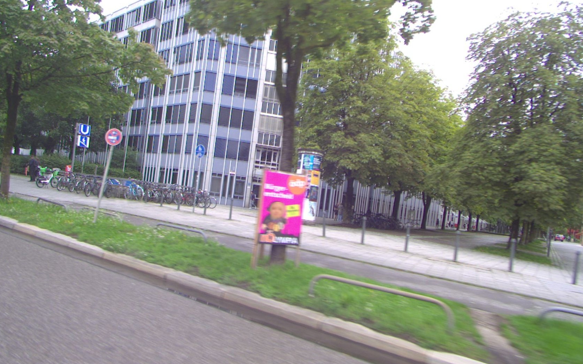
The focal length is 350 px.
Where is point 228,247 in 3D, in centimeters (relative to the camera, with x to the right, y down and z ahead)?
(-154, 155, 831)

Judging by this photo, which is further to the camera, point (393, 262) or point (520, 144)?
point (520, 144)

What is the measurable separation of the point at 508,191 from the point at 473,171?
1.91 m

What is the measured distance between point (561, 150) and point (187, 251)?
52.7ft

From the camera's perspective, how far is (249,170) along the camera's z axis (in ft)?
116

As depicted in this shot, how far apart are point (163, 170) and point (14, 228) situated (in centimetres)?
3035

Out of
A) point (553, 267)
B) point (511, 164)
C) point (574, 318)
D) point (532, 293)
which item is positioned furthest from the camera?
point (511, 164)

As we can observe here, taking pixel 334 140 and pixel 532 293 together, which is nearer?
pixel 532 293

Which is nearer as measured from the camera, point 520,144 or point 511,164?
point 520,144

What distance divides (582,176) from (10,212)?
69.9 ft

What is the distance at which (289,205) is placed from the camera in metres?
6.05

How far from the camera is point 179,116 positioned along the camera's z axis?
36.6 m

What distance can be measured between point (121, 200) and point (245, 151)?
895 inches

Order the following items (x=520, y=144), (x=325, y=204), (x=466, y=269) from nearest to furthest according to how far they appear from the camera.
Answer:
1. (x=466, y=269)
2. (x=520, y=144)
3. (x=325, y=204)

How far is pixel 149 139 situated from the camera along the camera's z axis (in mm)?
39762

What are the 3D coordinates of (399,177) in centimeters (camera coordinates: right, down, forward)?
(762, -27, 2453)

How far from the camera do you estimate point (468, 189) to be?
18812 millimetres

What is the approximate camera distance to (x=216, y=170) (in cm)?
3481

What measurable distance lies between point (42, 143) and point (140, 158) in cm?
1106

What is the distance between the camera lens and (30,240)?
25.1 ft

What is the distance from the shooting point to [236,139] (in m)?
35.2

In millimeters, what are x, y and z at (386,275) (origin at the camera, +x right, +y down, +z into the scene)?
(2020, 1917, 7276)

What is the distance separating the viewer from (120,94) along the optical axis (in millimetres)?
13797
